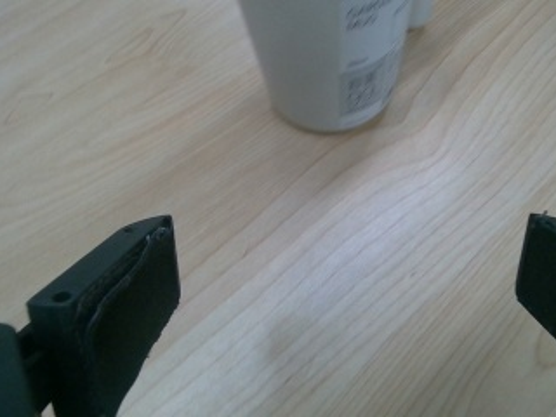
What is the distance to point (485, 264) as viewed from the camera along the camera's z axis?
161 millimetres

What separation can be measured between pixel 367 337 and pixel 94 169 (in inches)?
6.56

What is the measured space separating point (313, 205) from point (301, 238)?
0.018m

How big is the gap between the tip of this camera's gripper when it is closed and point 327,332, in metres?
0.066

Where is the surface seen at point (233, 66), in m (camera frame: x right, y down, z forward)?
(-0.026, -0.084, 0.227)

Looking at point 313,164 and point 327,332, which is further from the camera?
point 313,164

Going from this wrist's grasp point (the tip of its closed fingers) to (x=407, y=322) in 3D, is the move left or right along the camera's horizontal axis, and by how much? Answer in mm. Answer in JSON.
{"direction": "right", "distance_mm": 37}

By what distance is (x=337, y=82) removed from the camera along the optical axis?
0.162 meters

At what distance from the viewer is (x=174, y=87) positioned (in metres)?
0.227

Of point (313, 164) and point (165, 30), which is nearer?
point (313, 164)

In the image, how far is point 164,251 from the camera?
89 mm

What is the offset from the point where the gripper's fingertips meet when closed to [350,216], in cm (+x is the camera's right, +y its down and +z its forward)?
(1.7, -0.4, 6.7)

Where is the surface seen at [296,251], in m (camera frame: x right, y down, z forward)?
(0.009, 0.020, 0.177)

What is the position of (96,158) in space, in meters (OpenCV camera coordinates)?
(-0.100, -0.027, 0.215)

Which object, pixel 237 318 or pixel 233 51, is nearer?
pixel 237 318

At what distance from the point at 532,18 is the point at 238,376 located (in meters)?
0.251

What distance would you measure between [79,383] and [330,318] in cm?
11.5

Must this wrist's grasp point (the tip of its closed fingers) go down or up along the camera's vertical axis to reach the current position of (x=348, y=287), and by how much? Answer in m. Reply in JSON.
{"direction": "down", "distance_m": 0.028}

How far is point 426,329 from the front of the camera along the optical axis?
15.4 cm

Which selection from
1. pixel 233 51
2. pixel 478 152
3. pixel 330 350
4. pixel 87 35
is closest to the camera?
pixel 330 350

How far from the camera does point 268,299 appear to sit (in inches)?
6.70

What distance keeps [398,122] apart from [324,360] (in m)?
0.124

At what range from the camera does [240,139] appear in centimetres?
20.6

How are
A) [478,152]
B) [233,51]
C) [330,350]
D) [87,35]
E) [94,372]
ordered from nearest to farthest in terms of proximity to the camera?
[94,372]
[330,350]
[478,152]
[233,51]
[87,35]

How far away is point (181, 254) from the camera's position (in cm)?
18.6

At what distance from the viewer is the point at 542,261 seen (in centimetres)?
8.1

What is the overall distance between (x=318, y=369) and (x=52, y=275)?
13.5 centimetres
